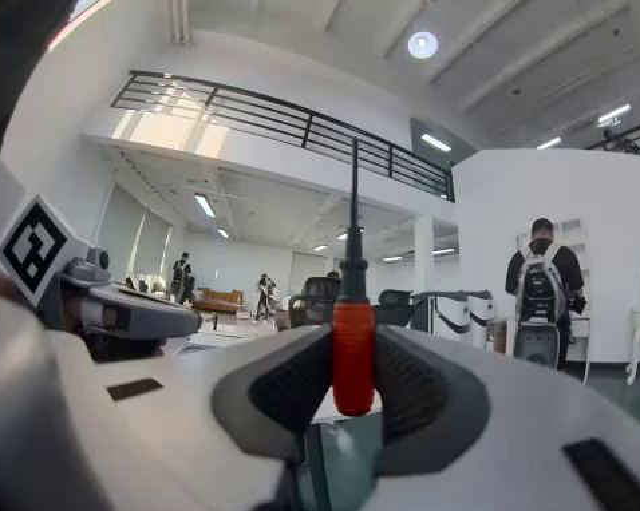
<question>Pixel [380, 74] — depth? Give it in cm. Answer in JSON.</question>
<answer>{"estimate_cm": 325}</answer>
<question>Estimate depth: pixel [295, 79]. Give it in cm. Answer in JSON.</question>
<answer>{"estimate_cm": 290}</answer>
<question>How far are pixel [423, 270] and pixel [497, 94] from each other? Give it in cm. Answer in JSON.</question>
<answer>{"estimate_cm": 523}</answer>
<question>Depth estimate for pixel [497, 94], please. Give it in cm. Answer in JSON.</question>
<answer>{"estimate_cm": 292}</answer>
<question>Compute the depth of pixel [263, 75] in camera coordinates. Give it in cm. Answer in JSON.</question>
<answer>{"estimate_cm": 273}</answer>
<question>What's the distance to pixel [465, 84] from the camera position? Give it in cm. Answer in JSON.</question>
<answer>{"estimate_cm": 317}</answer>
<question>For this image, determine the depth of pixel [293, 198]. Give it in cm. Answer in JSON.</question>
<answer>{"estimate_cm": 358}</answer>
